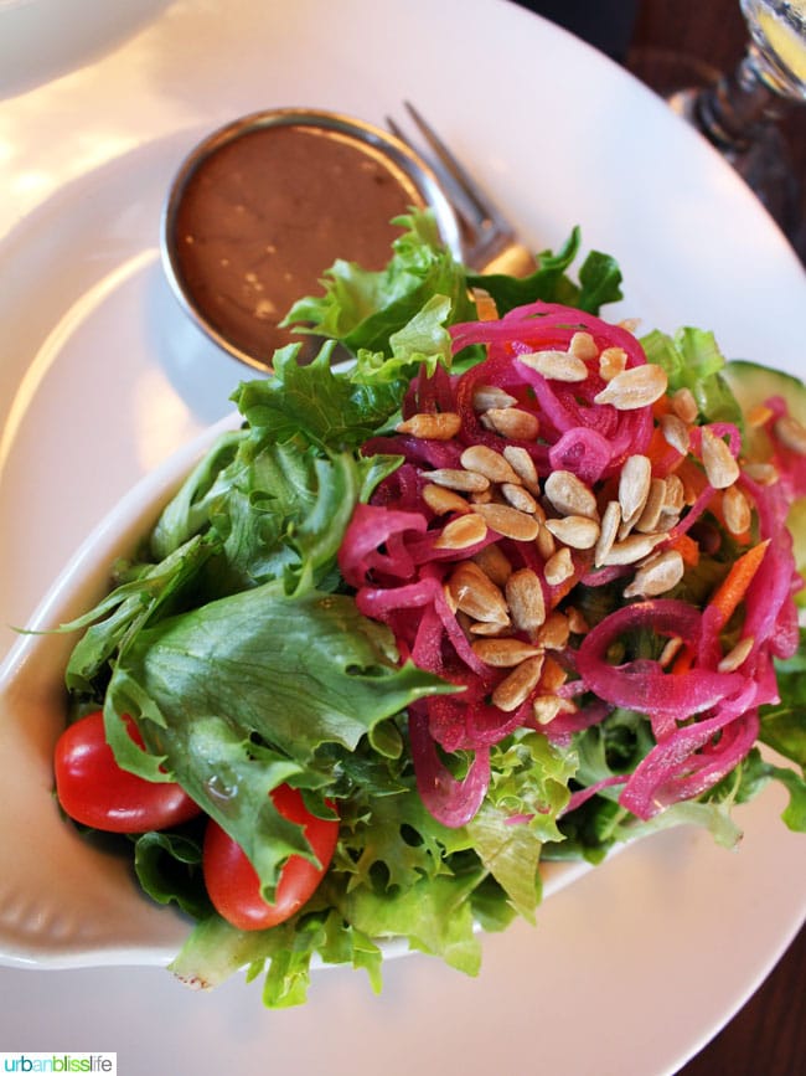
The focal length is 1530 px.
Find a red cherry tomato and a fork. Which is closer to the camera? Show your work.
Red cherry tomato: at (244, 876), depth ≈ 23.6 cm
Fork: at (470, 207), depth ≈ 34.2 cm
Compare the depths: 23.6 < 34.2
Closer: red cherry tomato
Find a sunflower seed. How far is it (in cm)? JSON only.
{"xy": [634, 488], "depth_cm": 24.4}
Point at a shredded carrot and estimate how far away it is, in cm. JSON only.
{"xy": [738, 581], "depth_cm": 26.0}
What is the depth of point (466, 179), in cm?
34.4
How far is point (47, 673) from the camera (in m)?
0.245
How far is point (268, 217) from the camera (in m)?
0.321
